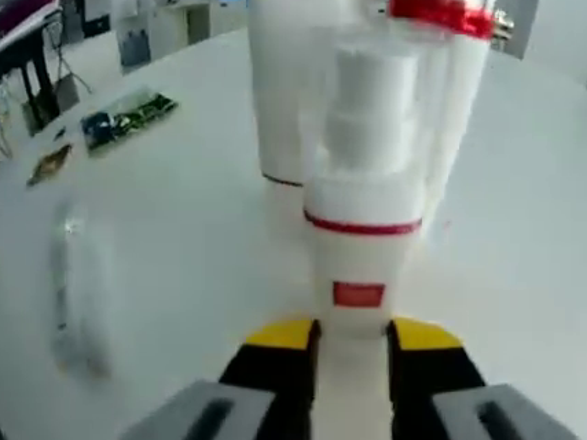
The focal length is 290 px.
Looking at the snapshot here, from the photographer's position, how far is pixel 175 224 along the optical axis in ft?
0.596

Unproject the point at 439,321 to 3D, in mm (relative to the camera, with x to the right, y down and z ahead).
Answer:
(71, 53, 126)

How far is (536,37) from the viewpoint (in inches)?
49.60

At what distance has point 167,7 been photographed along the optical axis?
8.489 ft

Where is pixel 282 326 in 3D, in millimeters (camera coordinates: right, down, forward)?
(-5, 40, 104)

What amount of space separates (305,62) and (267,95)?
2.4cm

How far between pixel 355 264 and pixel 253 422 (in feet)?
0.153

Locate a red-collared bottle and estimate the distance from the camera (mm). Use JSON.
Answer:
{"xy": [444, 7], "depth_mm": 61}

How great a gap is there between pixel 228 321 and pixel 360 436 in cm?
8.2

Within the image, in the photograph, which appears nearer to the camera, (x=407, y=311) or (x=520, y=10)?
(x=407, y=311)

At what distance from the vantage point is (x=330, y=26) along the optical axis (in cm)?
9.0

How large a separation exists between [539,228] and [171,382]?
254 millimetres

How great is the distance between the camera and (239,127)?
0.863 ft

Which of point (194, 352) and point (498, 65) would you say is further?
point (498, 65)

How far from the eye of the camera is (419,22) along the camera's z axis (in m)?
0.067

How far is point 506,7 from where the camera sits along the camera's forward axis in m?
2.717

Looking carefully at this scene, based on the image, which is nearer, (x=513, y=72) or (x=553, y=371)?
(x=553, y=371)

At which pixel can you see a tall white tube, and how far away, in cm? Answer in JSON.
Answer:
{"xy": [307, 7], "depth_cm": 8.5}

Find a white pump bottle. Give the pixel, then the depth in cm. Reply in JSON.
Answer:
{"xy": [360, 200], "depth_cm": 5.8}

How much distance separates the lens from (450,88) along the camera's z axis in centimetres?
7.7
